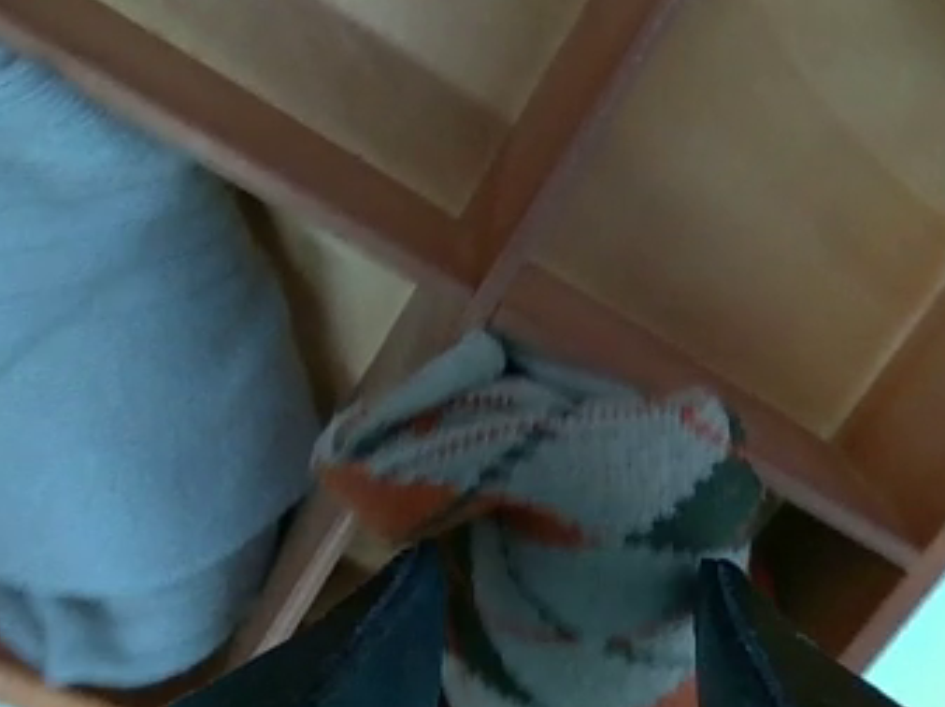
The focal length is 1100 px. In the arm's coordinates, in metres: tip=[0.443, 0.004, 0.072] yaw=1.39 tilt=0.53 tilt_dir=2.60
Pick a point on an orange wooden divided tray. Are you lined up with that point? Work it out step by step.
Orange wooden divided tray: pixel (837, 96)
Where the gripper would land: (568, 577)
Offset right in the image ≈ 0.056 m
Offset up in the image ≈ 0.058 m
Image right, in the arm's axes = (cos(yaw), sin(yaw)) = (cos(1.39), sin(1.39)) = (0.180, 0.984)
Image up, in the arm's axes = (-sin(yaw), cos(yaw)) = (-0.984, 0.180)
Move = offset right × image right + offset up × image up = 0.056 × (0.180, 0.984) + 0.058 × (-0.984, 0.180) = (-0.047, 0.066) m
Target = tip + move = (0.443, 0.004) + (-0.047, 0.066) = (0.396, 0.070) m
Length of the move = √((-0.047)² + 0.066²) = 0.081 m
Lined up (within 0.02 m)? 0.081 ≥ 0.02, so no
